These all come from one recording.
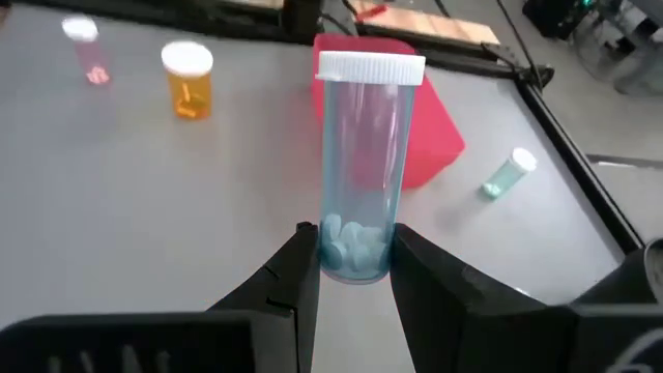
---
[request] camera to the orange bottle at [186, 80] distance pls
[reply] 0.318 m
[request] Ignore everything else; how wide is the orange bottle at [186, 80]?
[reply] 0.039 m
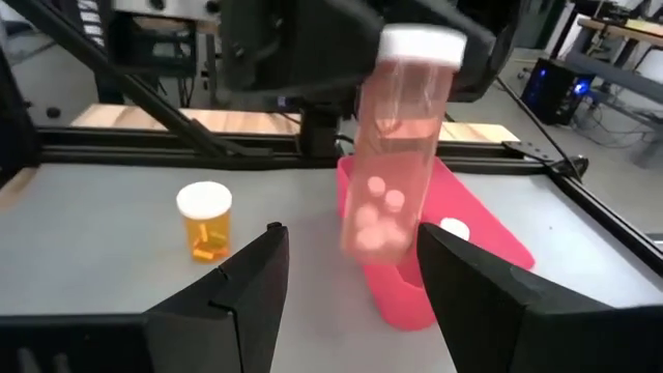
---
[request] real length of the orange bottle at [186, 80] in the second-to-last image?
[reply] 0.076 m
